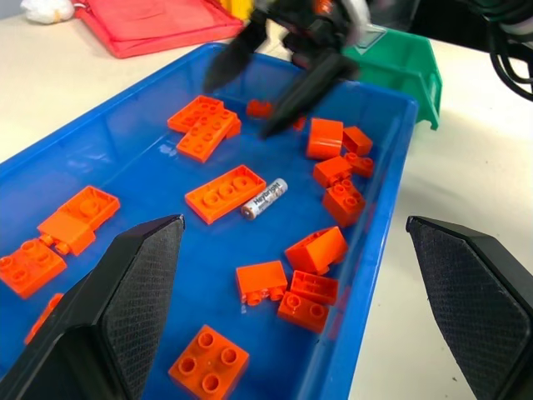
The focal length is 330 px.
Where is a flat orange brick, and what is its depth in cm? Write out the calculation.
Location: (226, 193)
Opposite edges: (194, 211), (255, 174)
Apparent span = √((255 - 194)² + (211 - 174)²) = 71 px
True span ≈ 6.0 cm
Distance = focal length · true span / apparent span = 330 · 6.0 / 71 = 27.9 cm
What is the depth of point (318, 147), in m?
0.30
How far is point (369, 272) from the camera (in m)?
0.17
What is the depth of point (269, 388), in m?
0.18
